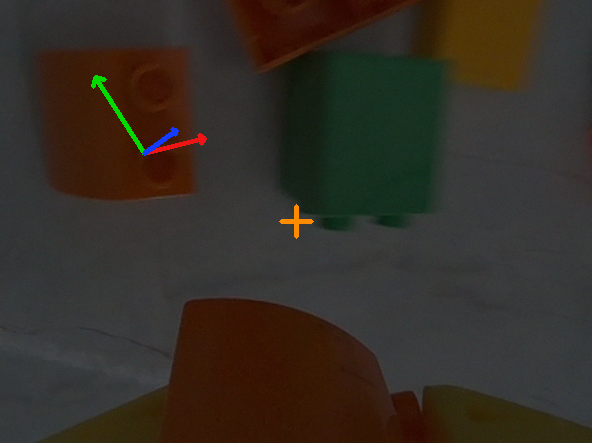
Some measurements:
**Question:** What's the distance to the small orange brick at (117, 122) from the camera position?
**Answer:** 0.119 m.

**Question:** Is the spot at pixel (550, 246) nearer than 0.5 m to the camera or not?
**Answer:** Yes.

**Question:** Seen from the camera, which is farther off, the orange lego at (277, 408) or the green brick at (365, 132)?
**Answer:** The green brick.

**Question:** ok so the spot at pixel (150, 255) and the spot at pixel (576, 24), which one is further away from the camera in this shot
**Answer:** The spot at pixel (576, 24).

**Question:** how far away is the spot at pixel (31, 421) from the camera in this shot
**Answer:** 0.159 m.

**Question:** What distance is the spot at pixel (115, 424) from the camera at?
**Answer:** 0.078 m.

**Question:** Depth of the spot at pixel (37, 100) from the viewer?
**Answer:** 0.139 m.

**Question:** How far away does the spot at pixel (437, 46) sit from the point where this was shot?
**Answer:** 0.155 m.

